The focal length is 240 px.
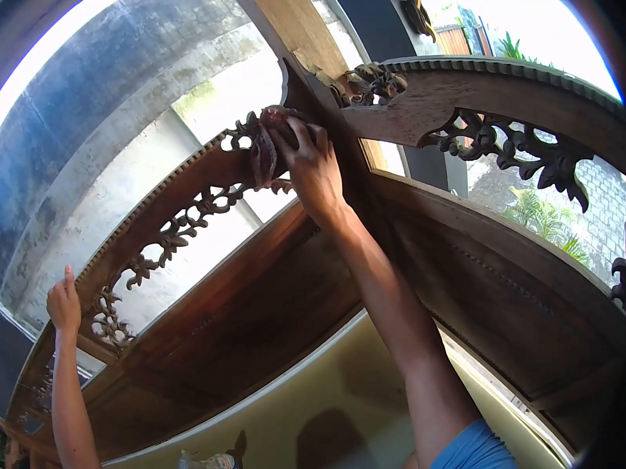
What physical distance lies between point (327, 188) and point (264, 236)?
0.581 feet

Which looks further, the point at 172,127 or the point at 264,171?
the point at 172,127

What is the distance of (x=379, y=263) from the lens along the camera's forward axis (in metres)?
0.308

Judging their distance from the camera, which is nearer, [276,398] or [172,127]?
[276,398]

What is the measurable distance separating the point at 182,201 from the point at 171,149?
4.046 feet

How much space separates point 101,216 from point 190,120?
933mm

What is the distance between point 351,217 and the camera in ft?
1.126

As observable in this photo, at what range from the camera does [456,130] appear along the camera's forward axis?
0.215m

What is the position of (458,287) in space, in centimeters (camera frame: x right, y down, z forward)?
(28.1, 9.7, 38.9)

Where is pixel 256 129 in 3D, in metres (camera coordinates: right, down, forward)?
(-0.088, -0.174, 0.362)

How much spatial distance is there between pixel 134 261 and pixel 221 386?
1.515 ft

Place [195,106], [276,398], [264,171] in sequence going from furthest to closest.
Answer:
[195,106] → [276,398] → [264,171]

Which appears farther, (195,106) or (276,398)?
(195,106)

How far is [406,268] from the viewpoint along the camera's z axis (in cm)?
54.6

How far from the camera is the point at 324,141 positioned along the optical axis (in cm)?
34.4

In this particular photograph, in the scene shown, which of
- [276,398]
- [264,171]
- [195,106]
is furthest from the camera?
[195,106]

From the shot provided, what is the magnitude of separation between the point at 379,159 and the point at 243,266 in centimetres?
40.5

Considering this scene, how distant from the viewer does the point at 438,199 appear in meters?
0.309

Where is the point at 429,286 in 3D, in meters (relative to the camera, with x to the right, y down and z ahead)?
(0.271, 0.115, 0.497)

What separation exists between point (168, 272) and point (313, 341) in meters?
1.456

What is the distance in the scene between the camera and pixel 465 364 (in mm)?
538

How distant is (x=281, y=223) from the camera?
466mm

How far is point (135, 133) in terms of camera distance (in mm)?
1087
